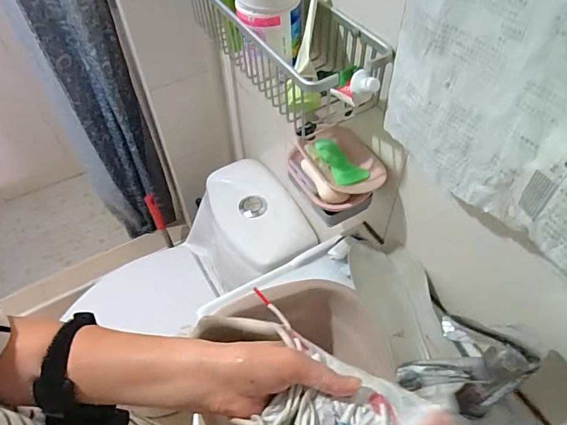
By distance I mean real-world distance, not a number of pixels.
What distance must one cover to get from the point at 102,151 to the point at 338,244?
33.26 inches

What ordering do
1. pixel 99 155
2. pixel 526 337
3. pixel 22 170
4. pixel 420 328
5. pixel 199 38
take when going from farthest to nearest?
pixel 22 170 > pixel 99 155 > pixel 199 38 > pixel 420 328 > pixel 526 337

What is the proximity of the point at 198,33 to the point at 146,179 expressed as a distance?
54.3cm

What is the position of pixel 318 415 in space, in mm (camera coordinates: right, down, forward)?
(25, 153, 328)

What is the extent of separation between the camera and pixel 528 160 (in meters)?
0.36

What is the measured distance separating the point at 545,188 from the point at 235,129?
93.5cm

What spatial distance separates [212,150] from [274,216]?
14.11 inches

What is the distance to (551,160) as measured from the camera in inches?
13.41

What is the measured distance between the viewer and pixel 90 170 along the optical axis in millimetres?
1318

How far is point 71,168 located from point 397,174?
1.78 metres

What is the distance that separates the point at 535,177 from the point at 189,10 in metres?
0.77

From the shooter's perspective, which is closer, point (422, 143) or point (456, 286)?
point (422, 143)

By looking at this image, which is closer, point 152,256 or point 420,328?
point 420,328

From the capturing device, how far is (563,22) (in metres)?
0.29

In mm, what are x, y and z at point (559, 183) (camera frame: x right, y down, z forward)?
(214, -23, 342)

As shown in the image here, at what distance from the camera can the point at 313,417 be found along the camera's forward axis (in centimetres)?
32.5

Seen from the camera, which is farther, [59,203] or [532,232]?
[59,203]

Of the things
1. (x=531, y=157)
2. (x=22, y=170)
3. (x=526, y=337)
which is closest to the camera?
(x=531, y=157)

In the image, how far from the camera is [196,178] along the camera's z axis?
1365 millimetres

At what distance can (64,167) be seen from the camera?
1.94 metres

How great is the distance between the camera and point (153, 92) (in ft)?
3.62

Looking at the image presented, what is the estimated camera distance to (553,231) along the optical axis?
36.8 centimetres

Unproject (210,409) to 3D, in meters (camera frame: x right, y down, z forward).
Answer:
(-0.057, 0.152, 0.331)
